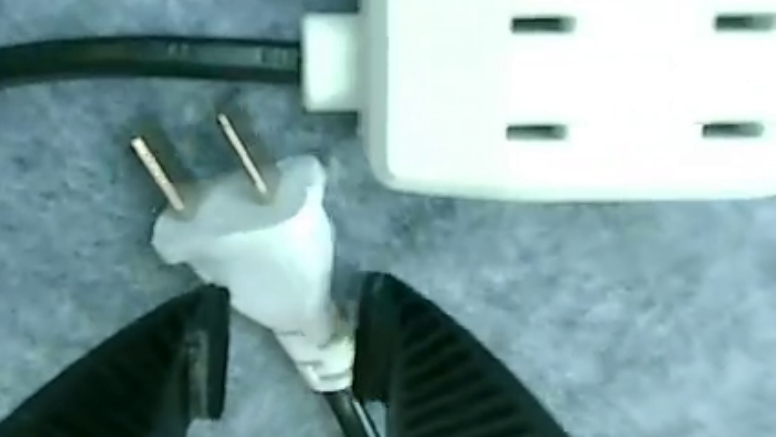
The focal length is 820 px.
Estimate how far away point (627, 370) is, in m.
0.13
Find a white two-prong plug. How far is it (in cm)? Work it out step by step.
Location: (249, 227)
Edge pixels: (192, 270), (333, 239)
Size in the image = √((333 - 192)² + (270 - 239)²) = 144 px
Physical size ≈ 2.1 cm
Distance = focal length · physical size / size in the image = 820 · 2.1 / 144 = 12.0 cm
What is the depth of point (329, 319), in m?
0.12
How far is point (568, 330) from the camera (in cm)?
12.8
